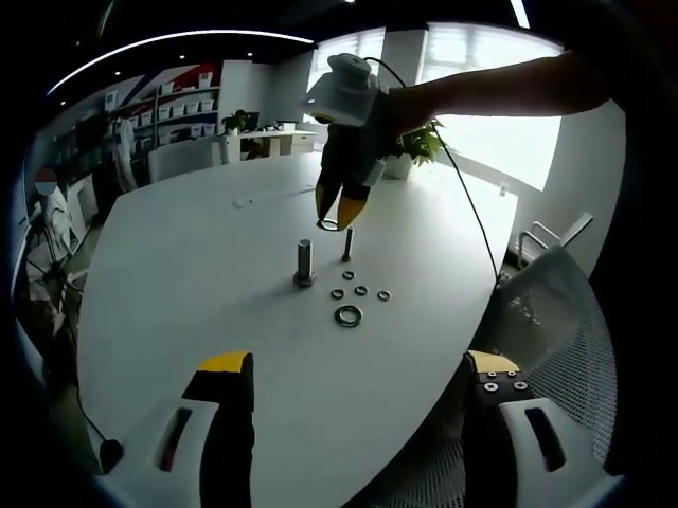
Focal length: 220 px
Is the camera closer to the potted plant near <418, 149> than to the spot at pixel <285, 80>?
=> yes
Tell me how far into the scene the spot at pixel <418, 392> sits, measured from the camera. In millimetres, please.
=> 199 mm
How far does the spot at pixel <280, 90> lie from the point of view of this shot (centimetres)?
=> 340 cm
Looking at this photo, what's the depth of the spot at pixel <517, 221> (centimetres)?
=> 187 cm
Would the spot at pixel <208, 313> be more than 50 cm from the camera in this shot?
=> no
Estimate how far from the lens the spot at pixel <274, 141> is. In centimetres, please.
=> 271 cm
